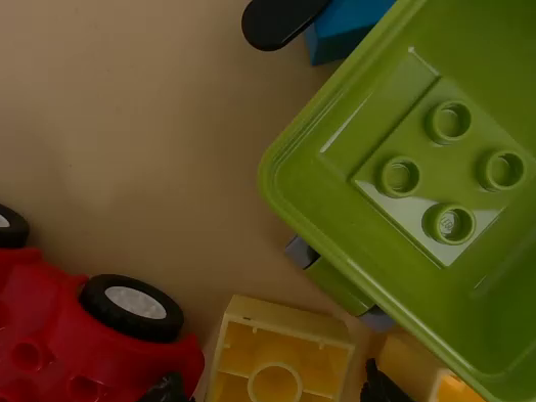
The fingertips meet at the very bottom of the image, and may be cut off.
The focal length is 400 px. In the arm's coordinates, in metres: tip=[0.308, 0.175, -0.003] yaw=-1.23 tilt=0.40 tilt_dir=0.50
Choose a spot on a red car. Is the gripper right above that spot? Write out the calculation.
Red car: pixel (46, 352)
Going straight down, the gripper lands at: (271, 394)
Offset right in the picture ≈ -0.052 m
Offset up in the picture ≈ 0.011 m
Picture right, in the arm's axes = (cos(yaw), sin(yaw)) = (cos(-1.23), sin(-1.23)) = (0.334, -0.942)
Picture up, in the arm's axes = (-sin(yaw), cos(yaw)) = (0.942, 0.334)
Move = offset right × picture right + offset up × picture up = -0.052 × (0.334, -0.942) + 0.011 × (0.942, 0.334) = (-0.007, 0.053) m
New position = tip + move = (0.308, 0.175) + (-0.007, 0.053) = (0.301, 0.228) m
Distance to move = √((-0.007)² + 0.053²) = 0.053 m
Lined up (within 0.02 m)? 0.053 ≥ 0.02, so no
